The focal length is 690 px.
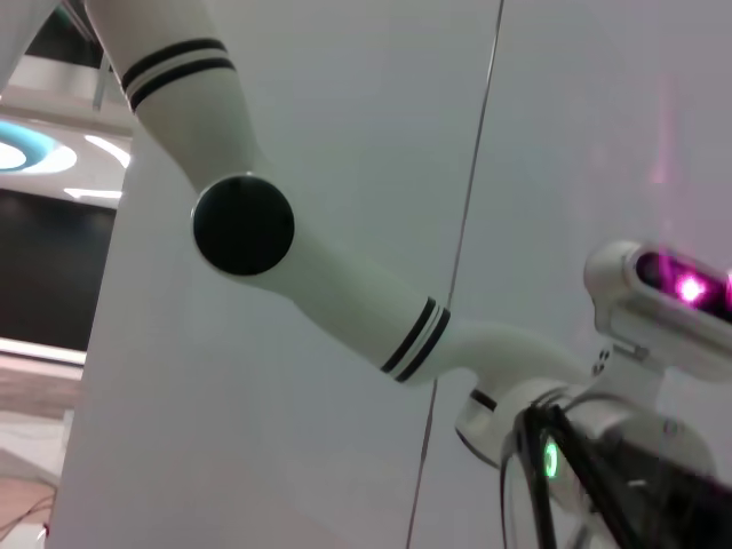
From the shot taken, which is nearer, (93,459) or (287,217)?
(287,217)

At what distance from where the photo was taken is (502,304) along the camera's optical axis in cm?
75.6

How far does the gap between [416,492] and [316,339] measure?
0.195 m

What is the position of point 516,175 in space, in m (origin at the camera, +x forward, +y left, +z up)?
(0.765, -0.157, 0.111)

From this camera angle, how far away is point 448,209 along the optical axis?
2.487 feet

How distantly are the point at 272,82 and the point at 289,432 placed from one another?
0.379 m

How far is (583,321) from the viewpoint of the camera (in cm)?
75.9

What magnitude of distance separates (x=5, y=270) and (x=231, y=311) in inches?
162.82

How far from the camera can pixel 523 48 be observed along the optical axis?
0.775 m

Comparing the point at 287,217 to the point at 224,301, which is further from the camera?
the point at 224,301

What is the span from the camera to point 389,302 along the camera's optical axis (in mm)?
462

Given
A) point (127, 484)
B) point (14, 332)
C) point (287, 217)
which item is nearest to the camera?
point (287, 217)

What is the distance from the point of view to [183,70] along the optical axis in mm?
436

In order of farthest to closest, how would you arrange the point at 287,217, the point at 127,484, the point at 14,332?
the point at 14,332 → the point at 127,484 → the point at 287,217

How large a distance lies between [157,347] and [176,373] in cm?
3.5

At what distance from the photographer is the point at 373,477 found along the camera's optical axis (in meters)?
0.737

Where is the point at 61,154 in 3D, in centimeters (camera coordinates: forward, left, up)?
(373.8, 167.0, 65.0)

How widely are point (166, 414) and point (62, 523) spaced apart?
152 millimetres

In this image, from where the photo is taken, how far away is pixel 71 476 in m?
0.728

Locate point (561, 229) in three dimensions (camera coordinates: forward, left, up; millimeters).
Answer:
(764, -206, 52)

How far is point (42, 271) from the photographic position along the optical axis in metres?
4.284

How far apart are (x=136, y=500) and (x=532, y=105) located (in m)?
0.599

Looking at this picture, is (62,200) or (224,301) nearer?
(224,301)
